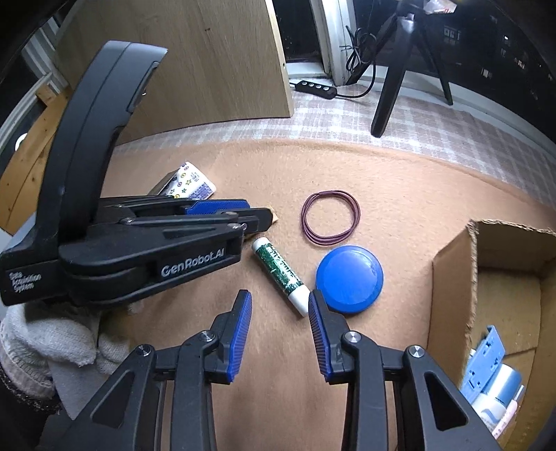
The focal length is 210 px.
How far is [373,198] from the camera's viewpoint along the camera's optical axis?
6.95 inches

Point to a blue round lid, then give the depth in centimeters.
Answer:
(349, 277), 14.4 centimeters

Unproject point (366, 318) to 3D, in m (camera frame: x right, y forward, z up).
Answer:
(0.064, 0.141, -0.057)

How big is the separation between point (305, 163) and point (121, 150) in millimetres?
461

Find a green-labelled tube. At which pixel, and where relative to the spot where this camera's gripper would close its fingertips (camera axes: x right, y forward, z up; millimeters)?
(279,272), offset (0, 28, 13)

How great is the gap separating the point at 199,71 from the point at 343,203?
268 mm

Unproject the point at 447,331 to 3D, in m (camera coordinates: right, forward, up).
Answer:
(0.102, 0.091, -0.055)

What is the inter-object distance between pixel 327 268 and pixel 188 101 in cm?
32.2

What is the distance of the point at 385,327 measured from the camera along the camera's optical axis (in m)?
0.135

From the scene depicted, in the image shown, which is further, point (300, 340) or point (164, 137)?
point (164, 137)

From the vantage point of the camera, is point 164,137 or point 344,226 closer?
point 344,226

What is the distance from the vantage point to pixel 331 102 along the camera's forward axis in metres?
0.249

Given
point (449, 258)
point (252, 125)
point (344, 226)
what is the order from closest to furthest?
point (449, 258) → point (344, 226) → point (252, 125)

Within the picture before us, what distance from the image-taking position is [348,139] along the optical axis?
21.3 cm

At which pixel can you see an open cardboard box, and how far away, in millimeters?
(451, 287), 99 millimeters

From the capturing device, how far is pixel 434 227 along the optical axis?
15.1 cm

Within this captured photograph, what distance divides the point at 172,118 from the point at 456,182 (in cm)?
43.0

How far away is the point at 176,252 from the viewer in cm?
7.3

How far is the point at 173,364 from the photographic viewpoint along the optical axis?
63mm

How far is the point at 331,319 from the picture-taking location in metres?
0.091
